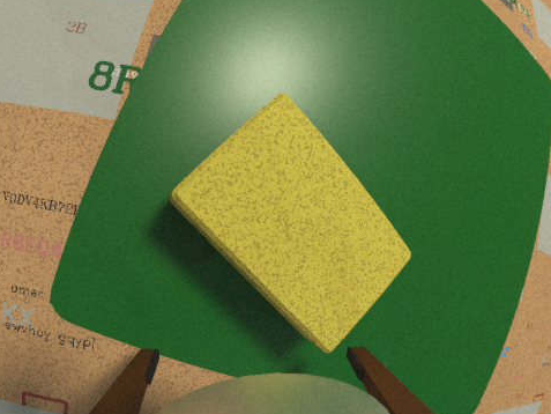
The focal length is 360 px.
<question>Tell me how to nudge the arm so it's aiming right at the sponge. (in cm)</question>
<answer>Shift it 1.6 cm right and 6.0 cm up.</answer>
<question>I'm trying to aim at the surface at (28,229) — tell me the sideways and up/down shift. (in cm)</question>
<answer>Slide 11.0 cm left and 5.7 cm up.</answer>
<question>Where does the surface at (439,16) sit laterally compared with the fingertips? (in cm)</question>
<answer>It comes to 14.6 cm right.</answer>
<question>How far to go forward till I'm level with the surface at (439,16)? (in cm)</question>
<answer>About 9.3 cm along the axis.</answer>
